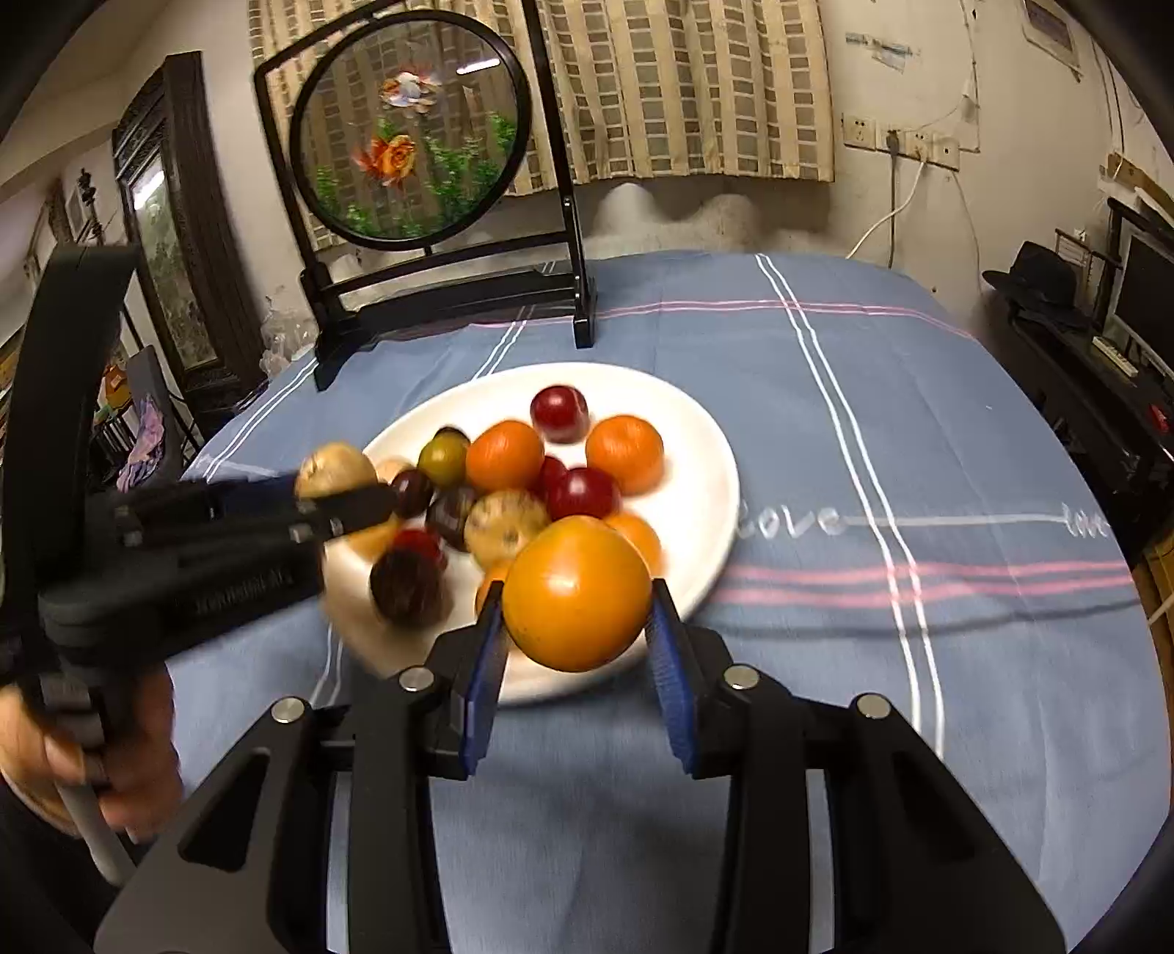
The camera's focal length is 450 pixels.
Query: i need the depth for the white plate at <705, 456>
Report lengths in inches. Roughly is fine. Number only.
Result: 10
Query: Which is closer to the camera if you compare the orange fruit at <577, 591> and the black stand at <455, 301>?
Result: orange fruit
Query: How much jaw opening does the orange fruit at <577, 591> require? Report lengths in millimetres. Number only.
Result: 38
